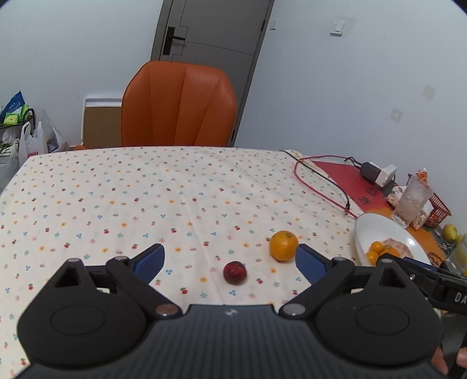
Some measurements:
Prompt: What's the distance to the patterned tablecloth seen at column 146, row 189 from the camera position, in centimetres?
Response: 32.8 centimetres

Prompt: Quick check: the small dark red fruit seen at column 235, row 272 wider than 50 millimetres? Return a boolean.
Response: false

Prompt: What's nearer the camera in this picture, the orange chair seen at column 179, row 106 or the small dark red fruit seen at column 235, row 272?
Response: the small dark red fruit

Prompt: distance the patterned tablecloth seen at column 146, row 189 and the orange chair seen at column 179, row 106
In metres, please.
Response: 0.682 metres

